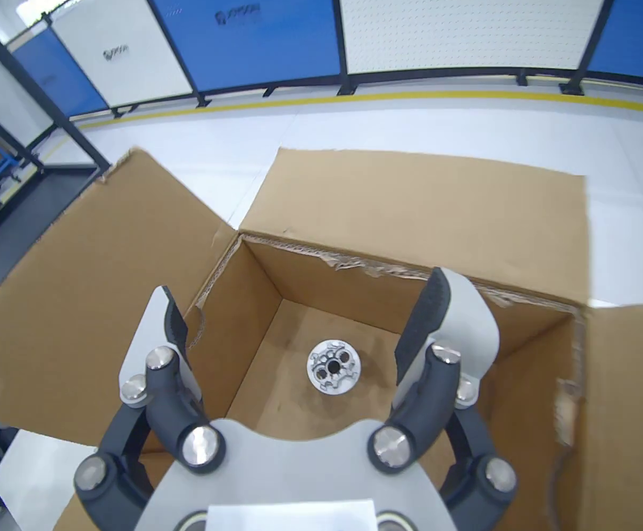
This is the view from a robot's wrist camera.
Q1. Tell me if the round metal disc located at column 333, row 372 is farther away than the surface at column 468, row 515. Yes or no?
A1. Yes

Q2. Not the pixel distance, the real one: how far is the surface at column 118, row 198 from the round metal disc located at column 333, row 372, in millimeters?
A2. 267 mm

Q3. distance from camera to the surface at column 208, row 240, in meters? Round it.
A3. 0.26 m

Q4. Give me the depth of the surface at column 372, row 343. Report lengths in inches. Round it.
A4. 13 in

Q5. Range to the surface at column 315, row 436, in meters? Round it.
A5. 0.30 m

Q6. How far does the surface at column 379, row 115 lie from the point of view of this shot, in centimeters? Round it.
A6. 180 cm

